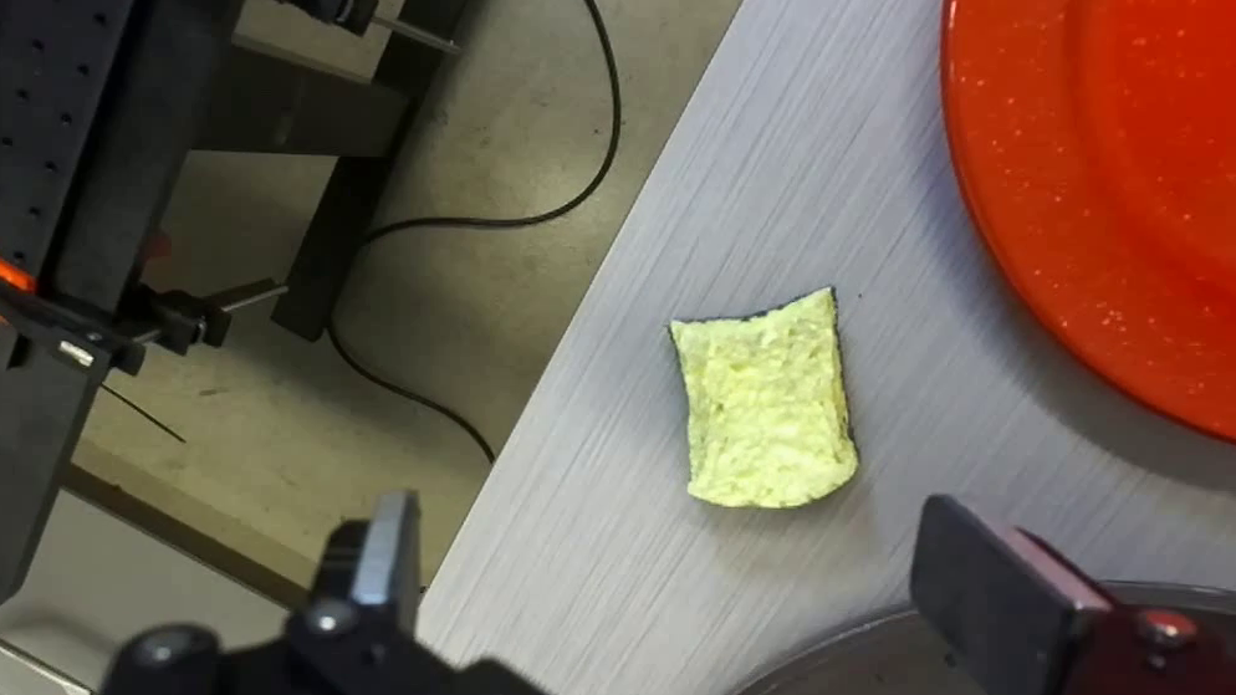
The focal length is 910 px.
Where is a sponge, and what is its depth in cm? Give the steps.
Location: (767, 402)
Edges: (749, 316), (777, 508)
Size in pixels = sqrt((777 - 749)^2 + (508 - 316)^2) = 194 px
True size ≈ 6.4 cm
Depth = focal length * true size / size in pixels = 910 * 6.4 / 194 = 30.0 cm
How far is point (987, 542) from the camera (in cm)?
13.9
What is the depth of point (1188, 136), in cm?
26.5
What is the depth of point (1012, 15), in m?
0.26
